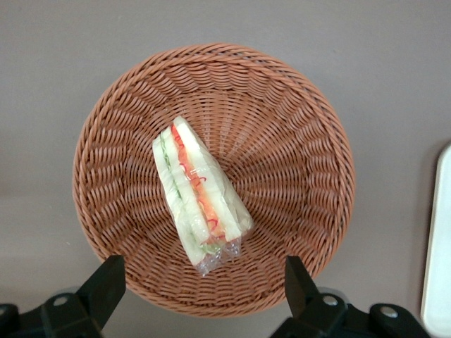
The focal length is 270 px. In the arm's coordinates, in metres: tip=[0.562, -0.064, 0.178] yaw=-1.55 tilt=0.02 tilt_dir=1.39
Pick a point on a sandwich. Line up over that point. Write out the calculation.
Sandwich: at (201, 193)
Spot straight below the gripper: (213, 228)
Error right in the picture ≈ -0.012 m
Error up in the picture ≈ 0.022 m
Picture right, in the arm's axes = (cos(yaw), sin(yaw)) = (cos(-1.55), sin(-1.55)) = (0.021, -1.000)
Picture up, in the arm's axes = (-sin(yaw), cos(yaw)) = (1.000, 0.021)
Move = error right × picture right + error up × picture up = -0.012 × (0.021, -1.000) + 0.022 × (1.000, 0.021) = (0.022, 0.012) m
Goal = tip + move = (0.562, -0.064) + (0.022, 0.012) = (0.584, -0.052) m
Distance to move = √(0.022² + 0.012²) = 0.025 m
Lined up already (within 0.02 m)? 0.025 ≥ 0.02, so no
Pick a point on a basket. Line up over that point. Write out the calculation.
Basket: at (296, 127)
Spot straight below the gripper: (213, 228)
Error right in the picture ≈ 0.086 m
Error up in the picture ≈ 0.078 m
Picture right, in the arm's axes = (cos(yaw), sin(yaw)) = (cos(-1.55), sin(-1.55)) = (0.021, -1.000)
Picture up, in the arm's axes = (-sin(yaw), cos(yaw)) = (1.000, 0.021)
Move = error right × picture right + error up × picture up = 0.086 × (0.021, -1.000) + 0.078 × (1.000, 0.021) = (0.080, -0.084) m
Goal = tip + move = (0.562, -0.064) + (0.080, -0.084) = (0.642, -0.148) m
Distance to move = √(0.080² + (-0.084)²) = 0.116 m
Lined up already (within 0.02 m)? 0.116 ≥ 0.02, so no
